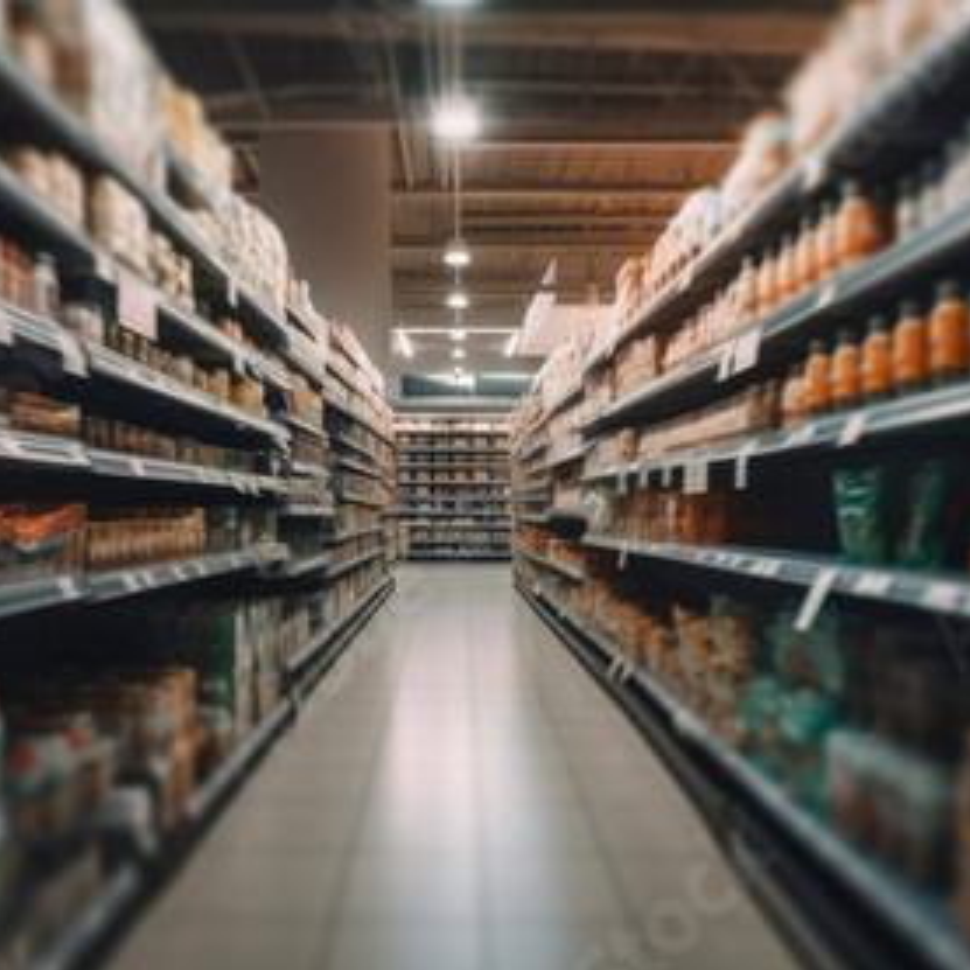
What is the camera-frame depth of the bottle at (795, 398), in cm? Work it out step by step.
Edges: (799, 366), (799, 421)
Physical size across the view ≈ 15.0 cm
Size in the image = 421 - 366 = 55 px
Focal length ≈ 780 px
Depth = focal length × physical size / size in the image = 780 × 15.0 / 55 = 212.7 cm
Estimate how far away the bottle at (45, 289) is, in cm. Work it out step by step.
Edges: (44, 252), (47, 316)
Physical size across the view ≈ 15.7 cm
Size in the image = √((47 - 44)² + (316 - 252)²) = 64 px
Depth = focal length × physical size / size in the image = 780 × 15.7 / 64 = 191.3 cm
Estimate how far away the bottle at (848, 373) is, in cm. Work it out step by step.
Edges: (847, 329), (848, 408)
Physical size across the view ≈ 18.7 cm
Size in the image = √((848 - 847)² + (408 - 329)²) = 79 px
Depth = focal length × physical size / size in the image = 780 × 18.7 / 79 = 184.6 cm
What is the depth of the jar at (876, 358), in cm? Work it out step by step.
Edges: (876, 315), (876, 400)
Physical size across the view ≈ 19.1 cm
Size in the image = 400 - 315 = 85 px
Depth = focal length × physical size / size in the image = 780 × 19.1 / 85 = 175.3 cm
